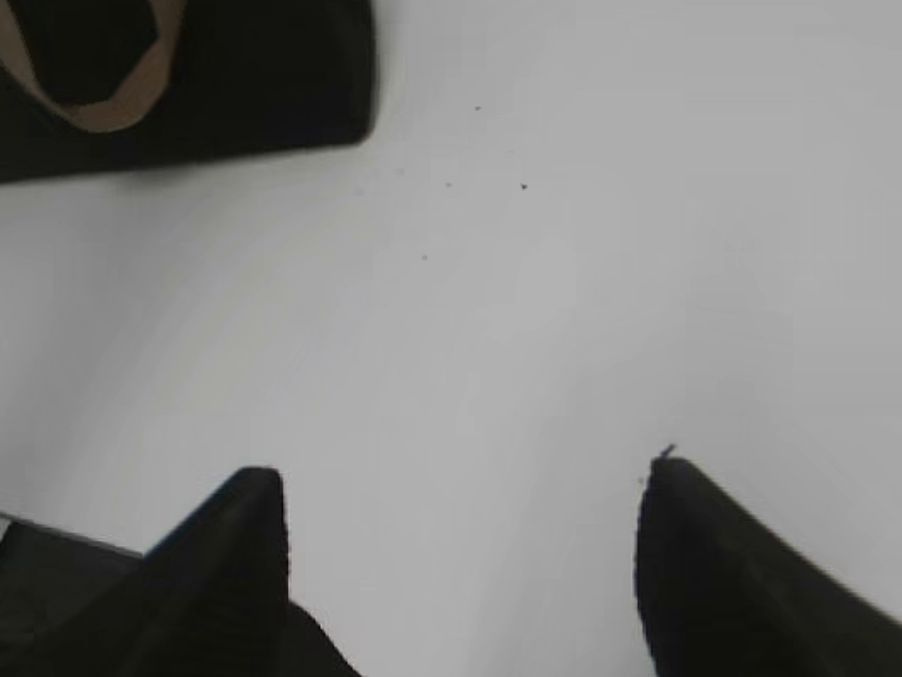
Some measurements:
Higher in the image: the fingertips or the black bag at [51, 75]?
the black bag at [51, 75]
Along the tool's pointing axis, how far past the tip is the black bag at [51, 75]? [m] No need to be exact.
approximately 0.38 m
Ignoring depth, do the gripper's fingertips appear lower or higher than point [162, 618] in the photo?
higher
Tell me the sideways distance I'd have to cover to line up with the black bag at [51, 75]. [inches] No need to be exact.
9 in left
